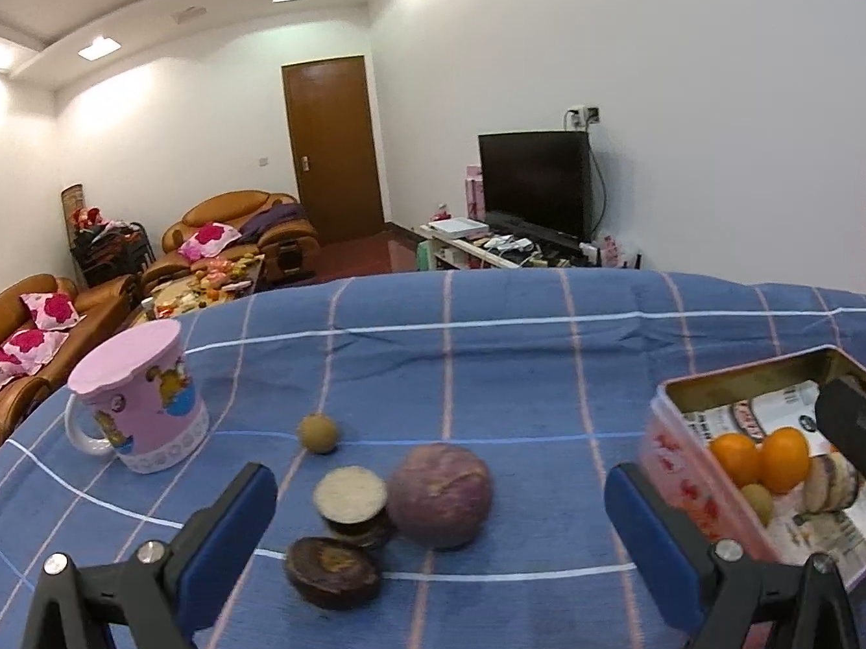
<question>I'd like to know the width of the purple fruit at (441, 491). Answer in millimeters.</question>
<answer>about 44mm</answer>
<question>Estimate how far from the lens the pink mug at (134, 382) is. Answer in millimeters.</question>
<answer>about 197mm</answer>
